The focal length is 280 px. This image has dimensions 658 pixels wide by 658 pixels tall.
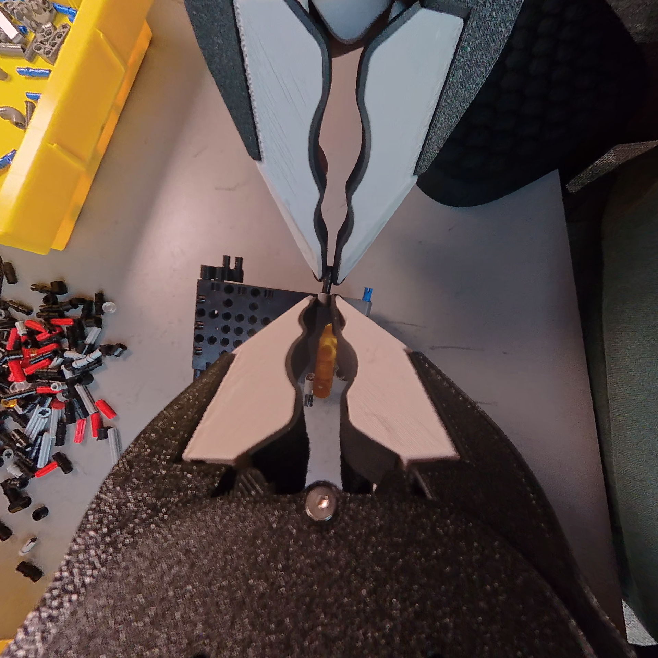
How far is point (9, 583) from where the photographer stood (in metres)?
0.186

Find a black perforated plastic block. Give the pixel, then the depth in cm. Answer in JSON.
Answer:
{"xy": [228, 320], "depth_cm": 16.7}

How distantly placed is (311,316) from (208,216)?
0.142 m

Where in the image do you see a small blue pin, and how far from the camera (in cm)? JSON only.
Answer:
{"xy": [366, 293], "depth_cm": 15.6}

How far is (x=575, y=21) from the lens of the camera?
192 millimetres

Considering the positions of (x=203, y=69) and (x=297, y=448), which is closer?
(x=297, y=448)

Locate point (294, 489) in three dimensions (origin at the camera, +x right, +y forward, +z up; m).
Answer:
(-0.024, 0.187, -0.109)

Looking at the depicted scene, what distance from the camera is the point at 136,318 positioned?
20.2 cm

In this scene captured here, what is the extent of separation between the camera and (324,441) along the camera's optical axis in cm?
19.2

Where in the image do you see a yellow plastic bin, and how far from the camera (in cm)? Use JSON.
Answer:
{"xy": [53, 149], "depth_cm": 16.4}

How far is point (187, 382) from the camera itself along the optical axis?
197 millimetres

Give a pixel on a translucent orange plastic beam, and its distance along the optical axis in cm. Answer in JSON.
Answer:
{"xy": [326, 359], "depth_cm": 11.9}

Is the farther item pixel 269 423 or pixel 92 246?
pixel 92 246

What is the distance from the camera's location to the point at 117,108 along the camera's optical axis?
21.1cm

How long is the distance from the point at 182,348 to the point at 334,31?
7.52 inches

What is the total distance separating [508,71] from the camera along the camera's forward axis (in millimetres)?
190

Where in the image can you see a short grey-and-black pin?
(308, 388)

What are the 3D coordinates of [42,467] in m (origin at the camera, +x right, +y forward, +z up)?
(-0.198, 0.190, -0.096)

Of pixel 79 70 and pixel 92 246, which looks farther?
pixel 92 246

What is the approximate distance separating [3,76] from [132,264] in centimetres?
18.0

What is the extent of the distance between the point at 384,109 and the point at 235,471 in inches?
4.54

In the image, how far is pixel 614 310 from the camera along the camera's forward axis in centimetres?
15.9

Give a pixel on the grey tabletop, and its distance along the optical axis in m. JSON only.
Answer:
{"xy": [463, 284], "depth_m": 0.199}
